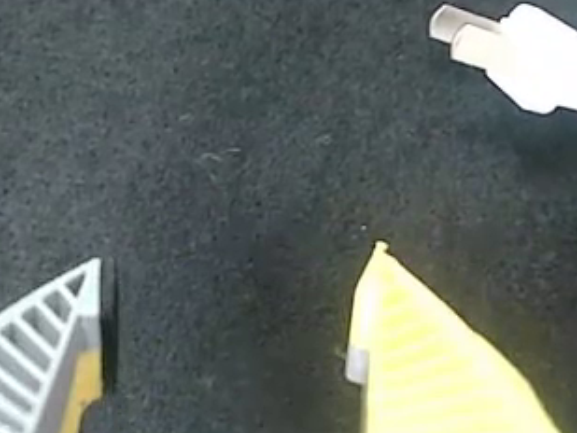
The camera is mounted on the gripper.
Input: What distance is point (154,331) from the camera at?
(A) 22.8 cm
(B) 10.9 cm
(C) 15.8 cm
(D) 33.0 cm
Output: (C) 15.8 cm
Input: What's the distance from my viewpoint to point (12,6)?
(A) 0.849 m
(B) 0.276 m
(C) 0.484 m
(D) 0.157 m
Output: (D) 0.157 m
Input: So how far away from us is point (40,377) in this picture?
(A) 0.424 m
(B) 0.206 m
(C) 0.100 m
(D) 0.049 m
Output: (C) 0.100 m
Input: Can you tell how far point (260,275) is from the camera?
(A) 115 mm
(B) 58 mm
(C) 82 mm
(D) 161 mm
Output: (D) 161 mm
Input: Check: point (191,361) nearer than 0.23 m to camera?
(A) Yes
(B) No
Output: (A) Yes
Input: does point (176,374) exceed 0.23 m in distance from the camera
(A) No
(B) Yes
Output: (A) No
